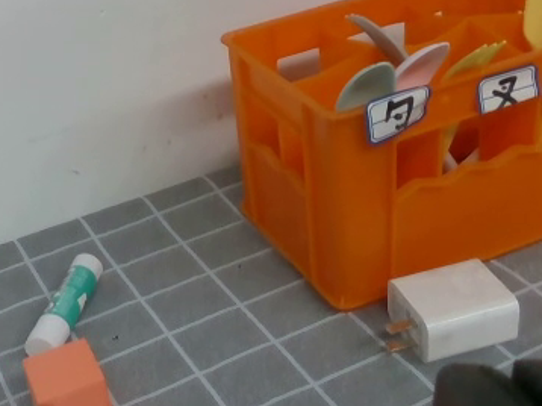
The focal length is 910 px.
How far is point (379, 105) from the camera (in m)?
0.469
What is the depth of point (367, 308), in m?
0.537
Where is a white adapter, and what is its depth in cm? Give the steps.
Position in the image: (456, 308)
Endpoints: (390, 325), (512, 295)
Size in the image = √((512 − 390)² + (325 − 295)²) = 126 px
Real size ≈ 6.5 cm
Distance = focal length × real size ÷ size in the image = 910 × 6.5 ÷ 126 = 46.9 cm
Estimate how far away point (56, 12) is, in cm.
58.9
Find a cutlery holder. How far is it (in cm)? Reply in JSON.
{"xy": [351, 194], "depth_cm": 49.5}
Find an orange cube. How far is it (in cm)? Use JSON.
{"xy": [65, 379], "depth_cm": 46.6}
